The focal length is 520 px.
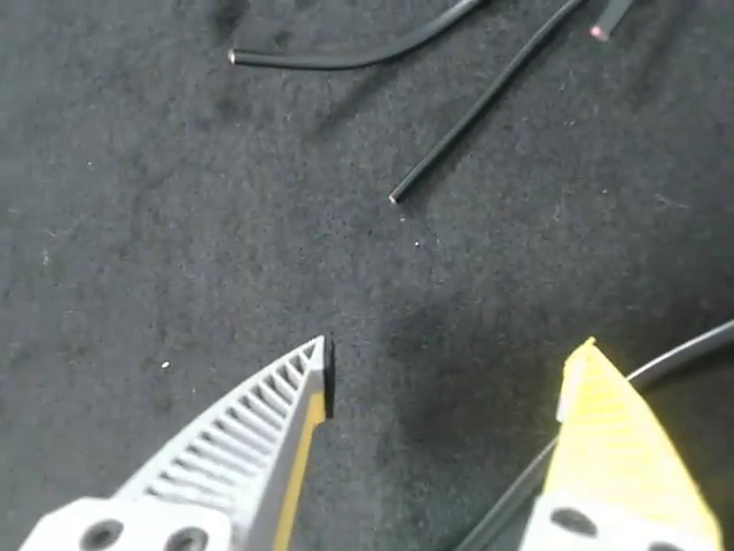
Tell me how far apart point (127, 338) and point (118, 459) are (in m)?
0.05

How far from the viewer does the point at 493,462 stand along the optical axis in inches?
6.10

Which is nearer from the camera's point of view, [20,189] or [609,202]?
[609,202]

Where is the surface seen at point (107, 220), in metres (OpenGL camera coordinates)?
(-0.120, 0.026, -0.240)

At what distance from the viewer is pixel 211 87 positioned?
0.759 ft

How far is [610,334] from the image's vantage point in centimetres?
15.0

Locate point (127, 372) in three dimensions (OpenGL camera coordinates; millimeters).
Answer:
(-99, -39, -216)

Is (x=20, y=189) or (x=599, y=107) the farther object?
(x=20, y=189)

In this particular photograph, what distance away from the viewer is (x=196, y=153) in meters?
0.23

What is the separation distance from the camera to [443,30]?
0.19 m

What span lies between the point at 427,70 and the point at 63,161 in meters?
0.19

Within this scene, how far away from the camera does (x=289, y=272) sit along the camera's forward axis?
0.20 meters

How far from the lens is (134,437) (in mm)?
206

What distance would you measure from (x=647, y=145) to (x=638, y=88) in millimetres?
19

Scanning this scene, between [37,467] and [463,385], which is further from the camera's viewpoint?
[37,467]

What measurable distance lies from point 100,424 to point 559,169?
202 mm

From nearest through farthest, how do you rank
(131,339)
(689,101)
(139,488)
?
(139,488)
(689,101)
(131,339)

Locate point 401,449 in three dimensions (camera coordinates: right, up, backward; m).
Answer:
(0.011, -0.055, -0.166)

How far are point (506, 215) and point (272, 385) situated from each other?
0.10 m

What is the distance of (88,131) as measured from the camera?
0.848 ft

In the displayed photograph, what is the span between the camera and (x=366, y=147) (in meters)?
0.19

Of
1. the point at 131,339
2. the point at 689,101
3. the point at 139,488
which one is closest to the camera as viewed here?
the point at 139,488

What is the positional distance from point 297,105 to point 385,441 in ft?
0.44
